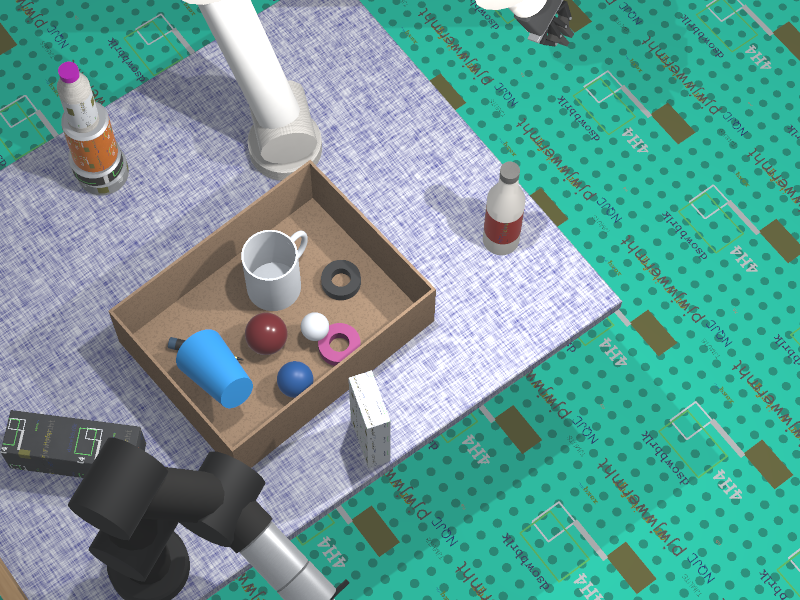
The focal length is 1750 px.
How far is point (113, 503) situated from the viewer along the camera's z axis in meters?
2.212

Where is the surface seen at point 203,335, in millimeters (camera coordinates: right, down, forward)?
(-300, 54, 2675)

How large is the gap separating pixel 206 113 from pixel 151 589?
82.9cm

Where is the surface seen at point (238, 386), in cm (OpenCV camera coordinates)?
(-24.3, 13.0, 263.4)

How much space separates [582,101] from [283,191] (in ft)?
3.921

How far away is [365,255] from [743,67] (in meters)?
1.354

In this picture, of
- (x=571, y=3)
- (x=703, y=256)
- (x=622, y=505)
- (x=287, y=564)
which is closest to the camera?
(x=287, y=564)

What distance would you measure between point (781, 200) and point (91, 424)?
1.700 m

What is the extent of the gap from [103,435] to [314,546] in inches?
33.24

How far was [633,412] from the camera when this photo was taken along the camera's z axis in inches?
137.36

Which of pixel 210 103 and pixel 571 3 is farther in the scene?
pixel 571 3

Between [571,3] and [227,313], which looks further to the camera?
[571,3]

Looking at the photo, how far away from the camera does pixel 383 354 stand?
2729 mm

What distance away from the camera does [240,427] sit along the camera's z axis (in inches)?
106.51

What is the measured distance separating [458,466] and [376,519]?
19.4 centimetres

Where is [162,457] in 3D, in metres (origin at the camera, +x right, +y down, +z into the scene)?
(-0.365, 0.242, 2.687)

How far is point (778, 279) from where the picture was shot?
361.3 cm

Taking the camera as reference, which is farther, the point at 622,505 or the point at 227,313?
the point at 622,505

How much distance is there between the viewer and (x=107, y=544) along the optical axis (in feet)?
7.896

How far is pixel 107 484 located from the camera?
2220 mm

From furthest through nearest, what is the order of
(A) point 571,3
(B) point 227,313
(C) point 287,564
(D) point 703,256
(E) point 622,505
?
(A) point 571,3, (D) point 703,256, (E) point 622,505, (B) point 227,313, (C) point 287,564

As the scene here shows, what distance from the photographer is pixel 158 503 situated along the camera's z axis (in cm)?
227.9

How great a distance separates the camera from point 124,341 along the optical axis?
2721mm
